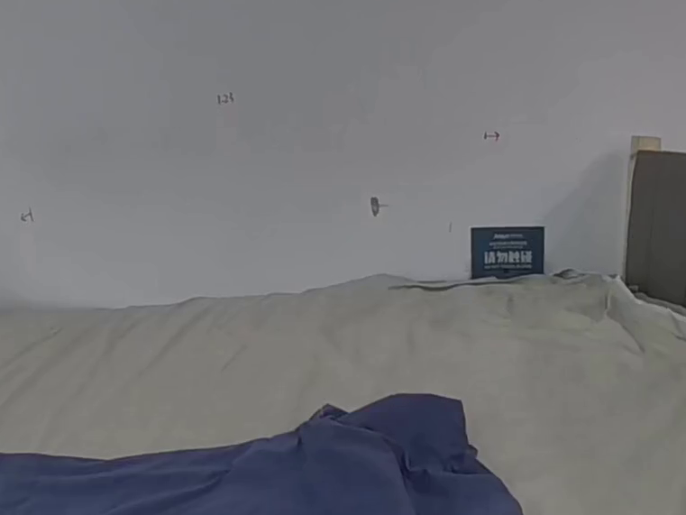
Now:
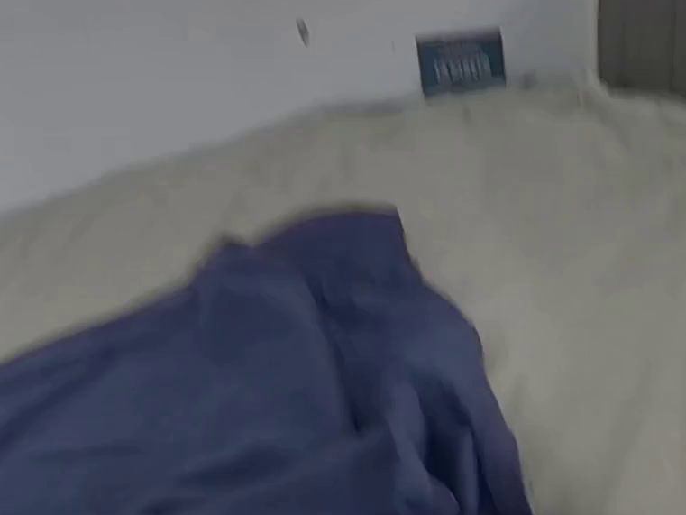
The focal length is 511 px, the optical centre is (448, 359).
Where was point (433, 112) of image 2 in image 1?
[481, 296]
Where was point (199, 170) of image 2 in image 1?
[275, 320]
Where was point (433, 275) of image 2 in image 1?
[487, 459]
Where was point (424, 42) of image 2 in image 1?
[477, 231]
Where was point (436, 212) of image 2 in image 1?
[488, 403]
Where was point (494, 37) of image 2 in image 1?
[538, 232]
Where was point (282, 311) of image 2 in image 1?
[377, 475]
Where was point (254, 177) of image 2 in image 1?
[329, 340]
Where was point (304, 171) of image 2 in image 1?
[374, 344]
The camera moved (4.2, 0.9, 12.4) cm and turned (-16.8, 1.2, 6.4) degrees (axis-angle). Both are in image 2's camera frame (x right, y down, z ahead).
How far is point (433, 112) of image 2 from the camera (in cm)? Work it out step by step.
Same point in image 1: (481, 296)
Lens distortion: too large to triangulate
Depth ≈ 77.9 cm
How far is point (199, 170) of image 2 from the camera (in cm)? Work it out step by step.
Same point in image 1: (275, 320)
Lens distortion: too large to triangulate
Depth ≈ 73.0 cm
